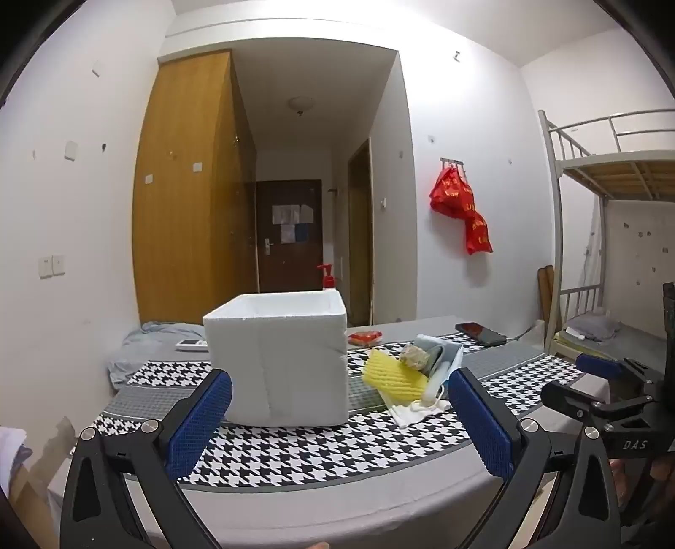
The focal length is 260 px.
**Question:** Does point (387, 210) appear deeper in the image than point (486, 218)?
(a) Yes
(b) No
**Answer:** (a) Yes

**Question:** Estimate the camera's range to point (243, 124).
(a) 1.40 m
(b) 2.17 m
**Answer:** (b) 2.17 m

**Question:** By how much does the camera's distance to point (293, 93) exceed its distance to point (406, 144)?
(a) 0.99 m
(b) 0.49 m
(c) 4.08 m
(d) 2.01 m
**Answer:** (b) 0.49 m

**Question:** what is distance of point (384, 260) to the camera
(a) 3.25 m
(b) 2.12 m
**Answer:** (b) 2.12 m

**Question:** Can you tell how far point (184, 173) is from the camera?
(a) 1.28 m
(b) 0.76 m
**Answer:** (a) 1.28 m

